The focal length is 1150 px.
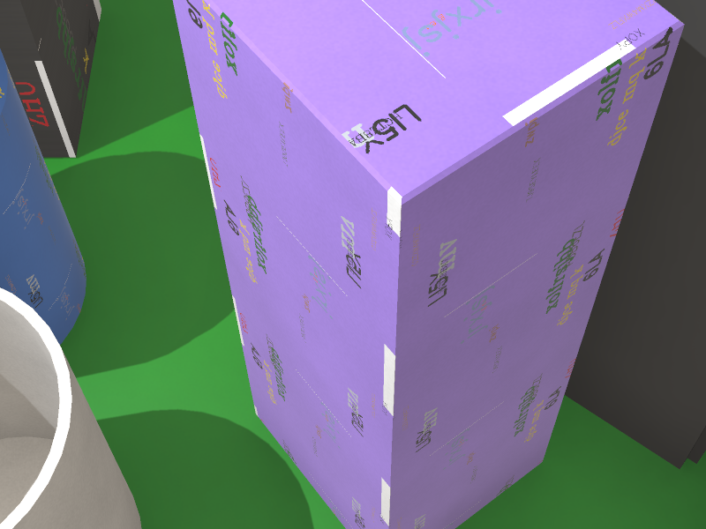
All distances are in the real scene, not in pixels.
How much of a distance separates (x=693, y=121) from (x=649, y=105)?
0.137 feet

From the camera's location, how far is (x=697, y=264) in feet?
0.971

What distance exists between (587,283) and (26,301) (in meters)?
0.185

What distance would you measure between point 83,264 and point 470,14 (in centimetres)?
24.1

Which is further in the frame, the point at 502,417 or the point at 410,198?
the point at 502,417

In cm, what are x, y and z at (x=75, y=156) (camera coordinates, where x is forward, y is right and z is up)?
(44.8, -10.8, 4.2)

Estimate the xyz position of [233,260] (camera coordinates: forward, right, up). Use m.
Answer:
(0.300, -0.031, 0.001)

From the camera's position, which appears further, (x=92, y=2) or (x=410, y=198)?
(x=92, y=2)

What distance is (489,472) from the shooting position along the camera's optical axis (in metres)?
0.344

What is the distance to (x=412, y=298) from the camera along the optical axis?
0.216m

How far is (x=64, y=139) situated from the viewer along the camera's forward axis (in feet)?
1.442

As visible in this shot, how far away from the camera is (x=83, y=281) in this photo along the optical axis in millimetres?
408

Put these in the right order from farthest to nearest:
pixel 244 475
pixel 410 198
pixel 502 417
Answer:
pixel 244 475 > pixel 502 417 > pixel 410 198

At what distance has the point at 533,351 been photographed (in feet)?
0.943

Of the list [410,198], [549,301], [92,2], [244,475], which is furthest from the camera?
[92,2]

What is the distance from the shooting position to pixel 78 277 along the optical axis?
1.315 feet

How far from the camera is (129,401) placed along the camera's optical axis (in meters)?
0.393

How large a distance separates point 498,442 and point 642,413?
6.6cm

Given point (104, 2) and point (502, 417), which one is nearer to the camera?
point (502, 417)

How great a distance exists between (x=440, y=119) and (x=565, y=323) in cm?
10.8

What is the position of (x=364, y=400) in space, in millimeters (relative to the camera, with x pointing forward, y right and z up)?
(268, 3, -32)

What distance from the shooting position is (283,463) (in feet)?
1.249

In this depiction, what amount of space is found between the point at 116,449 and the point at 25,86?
0.135 metres
